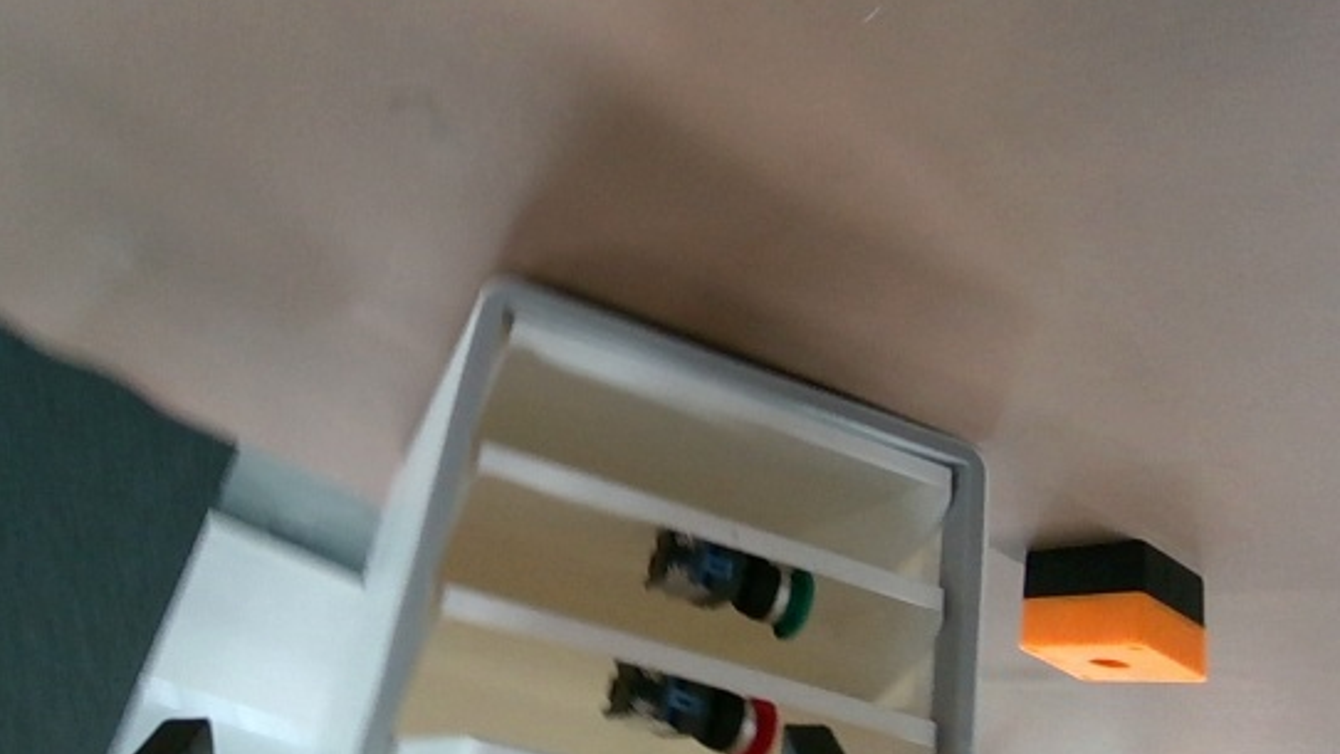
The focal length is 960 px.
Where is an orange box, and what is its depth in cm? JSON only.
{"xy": [1113, 616], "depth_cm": 55.5}
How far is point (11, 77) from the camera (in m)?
0.427
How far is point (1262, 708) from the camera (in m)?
0.789
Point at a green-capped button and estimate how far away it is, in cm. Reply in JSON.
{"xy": [735, 582], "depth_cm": 46.4}
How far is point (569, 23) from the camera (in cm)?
31.6
